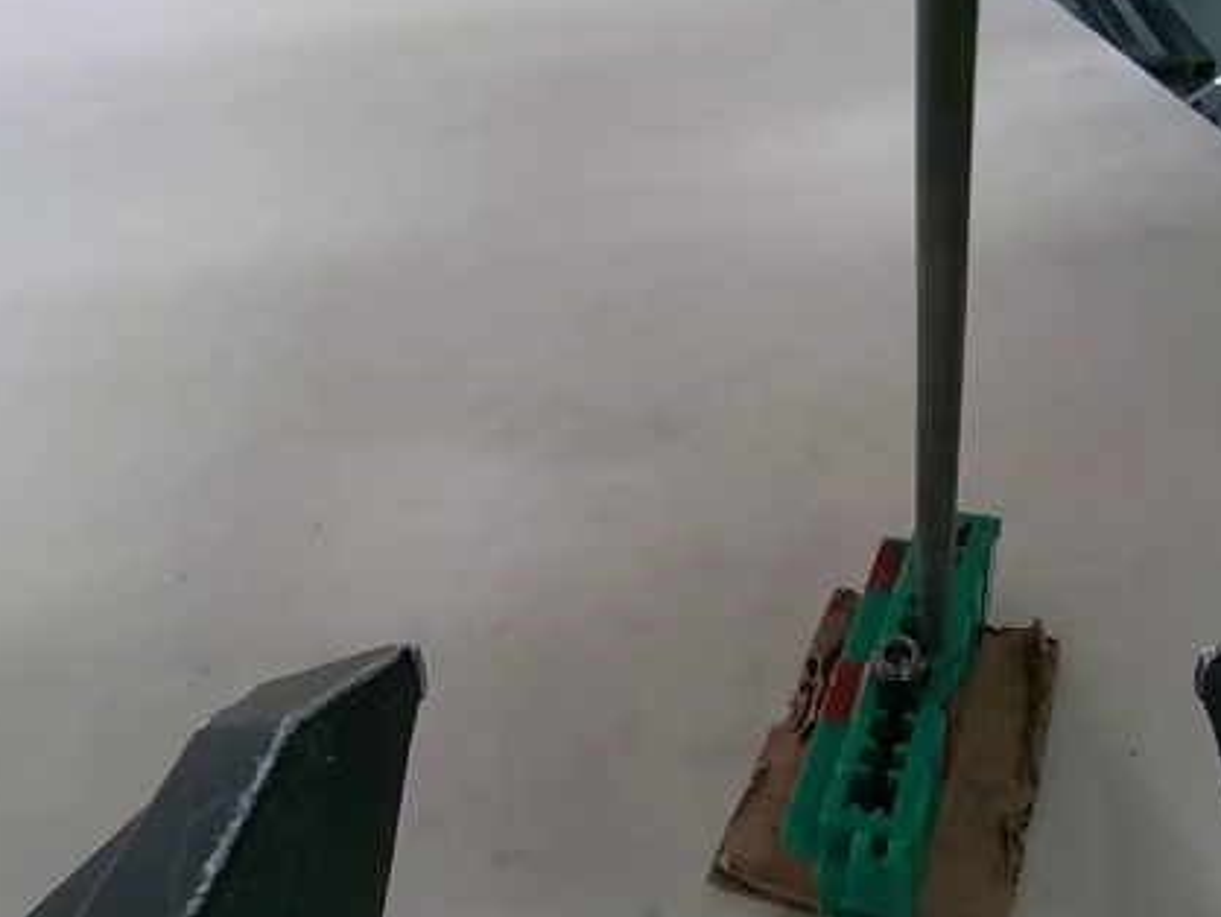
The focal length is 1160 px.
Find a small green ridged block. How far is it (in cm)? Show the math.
Pixel: (871, 784)
Edge pixels: (821, 712), (949, 743)
Span in pixels = √((949 - 821)² + (743 - 712)²) = 132 px
Actual span ≈ 1.2 cm
Distance from the camera = focal length · actual span / span in pixels = 1160 · 1.2 / 132 = 10.5 cm
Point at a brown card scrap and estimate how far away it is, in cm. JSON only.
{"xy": [994, 778], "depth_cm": 11.1}
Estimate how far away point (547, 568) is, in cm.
14.3
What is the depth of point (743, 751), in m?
0.121
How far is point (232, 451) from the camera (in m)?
0.165
